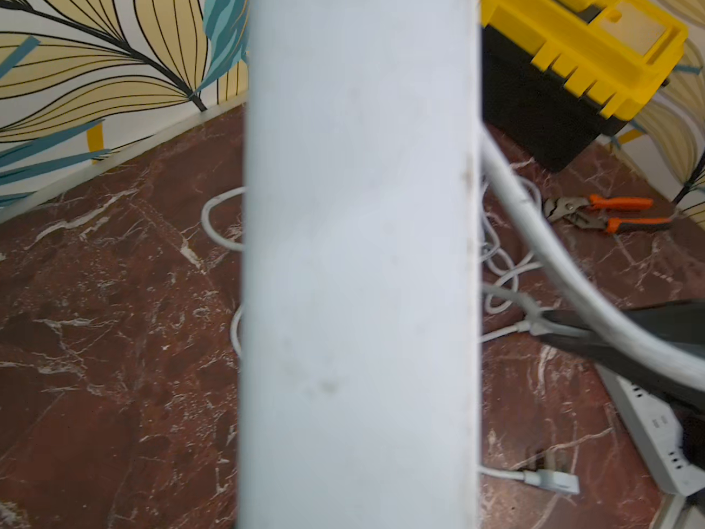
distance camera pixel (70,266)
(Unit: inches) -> 16.0 in
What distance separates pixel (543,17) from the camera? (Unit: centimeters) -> 46.3 cm
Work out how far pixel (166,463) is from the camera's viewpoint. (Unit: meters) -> 0.353 m
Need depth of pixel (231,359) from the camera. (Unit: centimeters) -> 39.8 cm
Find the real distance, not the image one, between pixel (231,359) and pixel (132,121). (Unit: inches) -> 13.2 in
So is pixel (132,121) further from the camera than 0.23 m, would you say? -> yep
